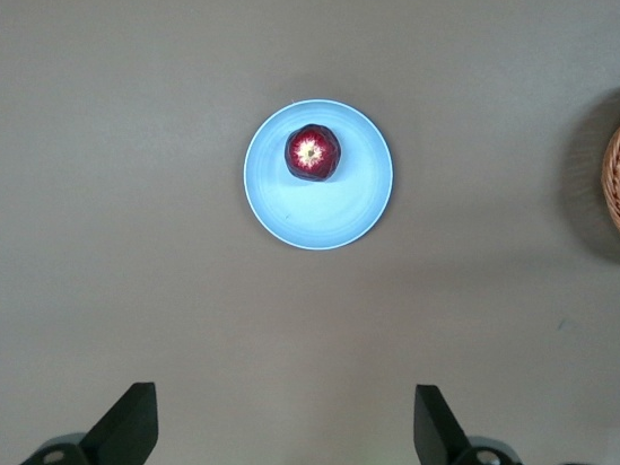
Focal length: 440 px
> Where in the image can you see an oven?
I can't see the oven here.
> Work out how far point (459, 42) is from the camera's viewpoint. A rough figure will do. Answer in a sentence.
Seen from the camera, point (459, 42) lies at a depth of 57 cm.
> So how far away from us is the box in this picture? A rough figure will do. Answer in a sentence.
I can't tell, because I don't see any box.
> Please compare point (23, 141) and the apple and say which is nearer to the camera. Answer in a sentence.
Weighing point (23, 141) against the apple for camera distance, the nearer is the apple.
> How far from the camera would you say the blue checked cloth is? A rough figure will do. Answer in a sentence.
I can't see the blue checked cloth here.
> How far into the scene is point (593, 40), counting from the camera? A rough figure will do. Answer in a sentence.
The camera sees point (593, 40) at a depth of 57 cm.
